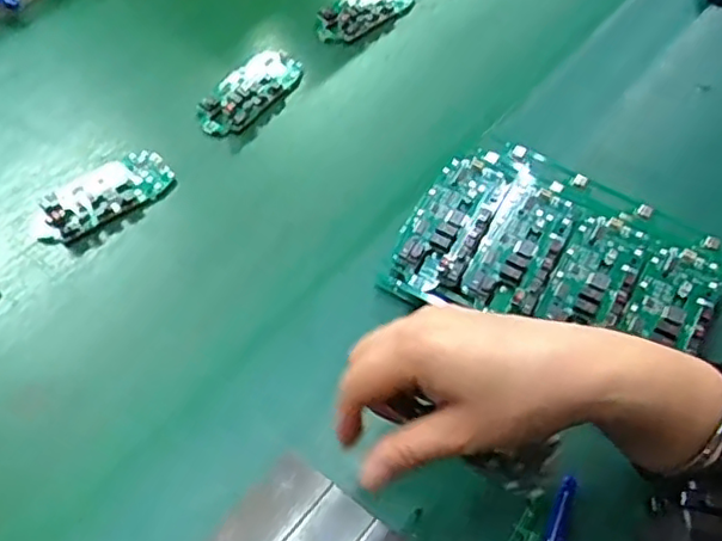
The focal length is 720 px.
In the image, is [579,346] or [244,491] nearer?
[579,346]

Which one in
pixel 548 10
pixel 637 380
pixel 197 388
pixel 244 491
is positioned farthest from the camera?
pixel 548 10

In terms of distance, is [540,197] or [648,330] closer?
[648,330]

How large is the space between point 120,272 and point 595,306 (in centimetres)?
30.9

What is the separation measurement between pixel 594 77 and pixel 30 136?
443 millimetres

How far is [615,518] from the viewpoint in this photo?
1.213 feet

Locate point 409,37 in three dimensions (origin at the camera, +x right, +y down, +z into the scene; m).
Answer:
(0.043, -0.200, 0.631)

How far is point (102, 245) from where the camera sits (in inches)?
20.34

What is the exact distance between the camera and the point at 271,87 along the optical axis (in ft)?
1.96

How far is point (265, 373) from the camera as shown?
440 mm

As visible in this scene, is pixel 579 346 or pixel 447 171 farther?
pixel 447 171

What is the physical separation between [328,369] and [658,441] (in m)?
0.20

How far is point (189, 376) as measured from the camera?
0.45 meters

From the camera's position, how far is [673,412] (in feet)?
1.00

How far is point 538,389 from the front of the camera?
0.987 feet

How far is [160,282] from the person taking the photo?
1.600ft

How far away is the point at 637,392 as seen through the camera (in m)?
0.30

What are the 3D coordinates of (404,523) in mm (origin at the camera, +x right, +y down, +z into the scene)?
(23, 136, 378)

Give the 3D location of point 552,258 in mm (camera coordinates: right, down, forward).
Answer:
(118, -7, 437)

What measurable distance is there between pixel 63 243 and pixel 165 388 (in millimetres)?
142

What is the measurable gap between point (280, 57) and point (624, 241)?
12.74 inches

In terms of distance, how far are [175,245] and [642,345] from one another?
1.043 ft

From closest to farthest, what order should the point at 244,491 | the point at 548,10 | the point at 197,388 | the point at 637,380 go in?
the point at 637,380 → the point at 244,491 → the point at 197,388 → the point at 548,10
